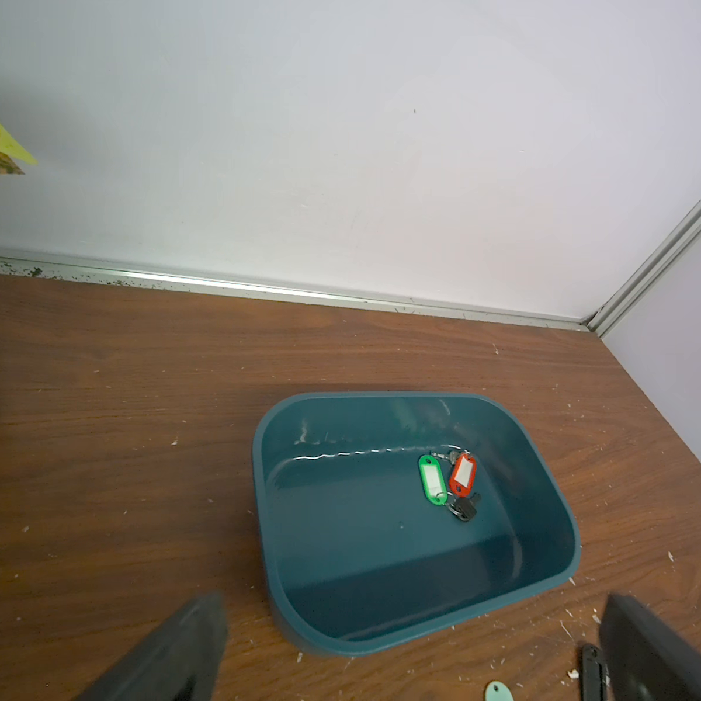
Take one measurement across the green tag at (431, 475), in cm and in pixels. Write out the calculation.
Actual size ≈ 4.8 cm
Opposite edges: (425, 455), (440, 505)
Size in the image = √((440 - 425)² + (505 - 455)²) = 52 px
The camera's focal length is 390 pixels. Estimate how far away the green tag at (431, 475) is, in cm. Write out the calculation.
Depth = focal length × actual size / size in the image = 390 × 4.8 / 52 = 36.0 cm
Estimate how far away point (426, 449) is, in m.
0.397
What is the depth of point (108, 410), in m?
0.300
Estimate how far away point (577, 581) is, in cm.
37.6
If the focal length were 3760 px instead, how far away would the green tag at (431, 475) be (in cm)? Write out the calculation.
Depth = focal length × actual size / size in the image = 3760 × 4.8 / 52 = 347.1 cm
